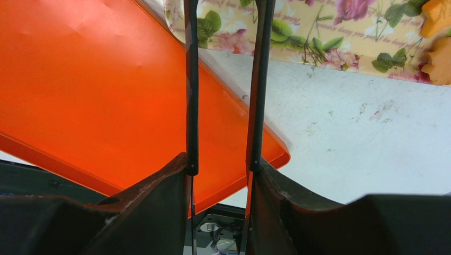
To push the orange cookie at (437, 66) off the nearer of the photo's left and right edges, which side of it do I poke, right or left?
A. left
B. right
A

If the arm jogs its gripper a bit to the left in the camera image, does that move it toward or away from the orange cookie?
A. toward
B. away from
B

